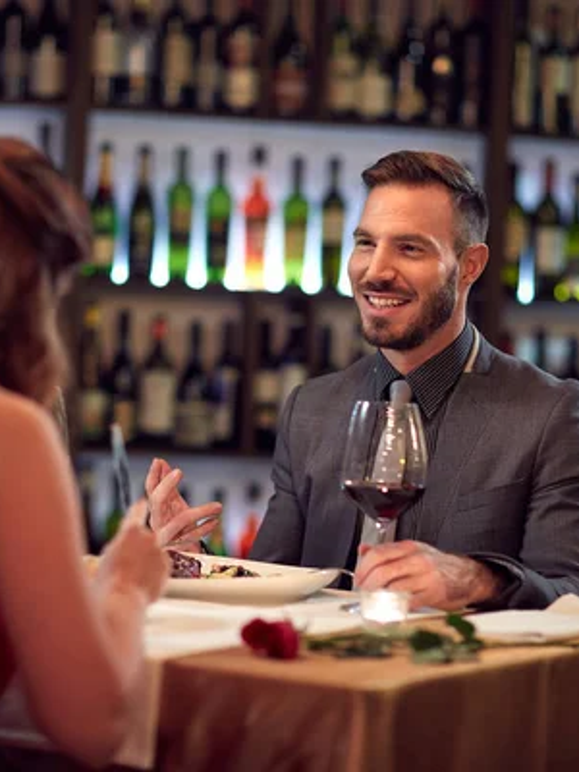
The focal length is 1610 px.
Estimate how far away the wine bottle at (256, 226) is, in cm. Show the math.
Edges: (257, 146), (256, 290)
Real span: about 38.0 cm
Apparent span = sqrt((257 - 256)^2 + (290 - 146)^2) = 144 px
Distance from the camera = focal length * real span / apparent span = 1610 * 38.0 / 144 = 424.9 cm
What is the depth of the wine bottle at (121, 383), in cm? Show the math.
Edges: (125, 309), (125, 439)
Real span: about 33.8 cm
Apparent span = 439 - 309 = 130 px
Distance from the camera = focal length * real span / apparent span = 1610 * 33.8 / 130 = 418.6 cm
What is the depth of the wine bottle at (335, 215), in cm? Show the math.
Edges: (334, 157), (333, 292)
Real span: about 35.9 cm
Apparent span = sqrt((334 - 333)^2 + (292 - 157)^2) = 135 px
Distance from the camera = focal length * real span / apparent span = 1610 * 35.9 / 135 = 428.1 cm
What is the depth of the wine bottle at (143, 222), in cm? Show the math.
Edges: (142, 145), (141, 282)
Real span: about 35.6 cm
Apparent span = sqrt((142 - 141)^2 + (282 - 145)^2) = 137 px
Distance from the camera = focal length * real span / apparent span = 1610 * 35.6 / 137 = 418.4 cm
